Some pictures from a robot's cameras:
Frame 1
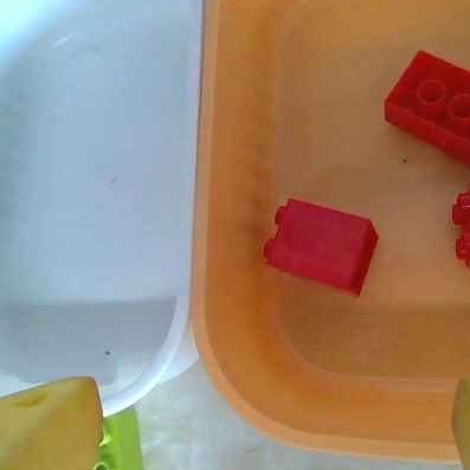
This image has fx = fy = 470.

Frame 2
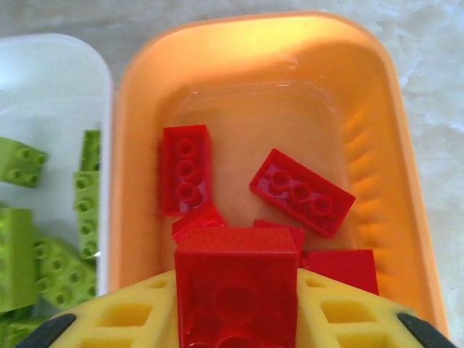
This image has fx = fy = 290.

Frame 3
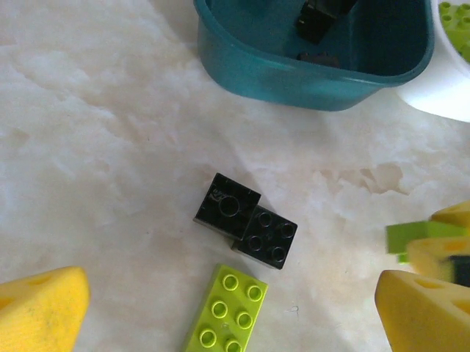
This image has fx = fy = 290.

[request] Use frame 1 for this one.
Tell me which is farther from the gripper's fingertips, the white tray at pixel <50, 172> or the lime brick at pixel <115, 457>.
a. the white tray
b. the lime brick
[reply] a
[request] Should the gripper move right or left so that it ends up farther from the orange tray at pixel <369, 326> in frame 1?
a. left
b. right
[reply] a
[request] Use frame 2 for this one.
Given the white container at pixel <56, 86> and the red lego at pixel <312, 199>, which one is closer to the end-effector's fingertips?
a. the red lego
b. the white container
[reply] a
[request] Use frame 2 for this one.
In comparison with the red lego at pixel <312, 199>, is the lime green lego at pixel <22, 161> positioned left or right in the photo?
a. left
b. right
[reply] a
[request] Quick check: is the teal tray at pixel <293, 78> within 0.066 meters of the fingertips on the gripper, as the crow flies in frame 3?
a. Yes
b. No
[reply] b
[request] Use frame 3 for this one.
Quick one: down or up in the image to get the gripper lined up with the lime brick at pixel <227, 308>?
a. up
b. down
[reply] b
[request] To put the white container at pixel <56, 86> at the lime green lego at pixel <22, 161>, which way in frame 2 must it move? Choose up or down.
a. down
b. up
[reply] a
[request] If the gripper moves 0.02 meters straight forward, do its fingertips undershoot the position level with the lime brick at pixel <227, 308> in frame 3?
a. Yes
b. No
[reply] a
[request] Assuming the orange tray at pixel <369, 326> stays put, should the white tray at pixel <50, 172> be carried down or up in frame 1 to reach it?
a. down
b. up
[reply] a
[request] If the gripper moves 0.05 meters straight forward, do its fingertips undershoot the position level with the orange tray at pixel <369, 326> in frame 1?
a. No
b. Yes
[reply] b
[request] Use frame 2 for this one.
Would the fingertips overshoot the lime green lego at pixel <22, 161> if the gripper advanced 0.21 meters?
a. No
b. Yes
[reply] b
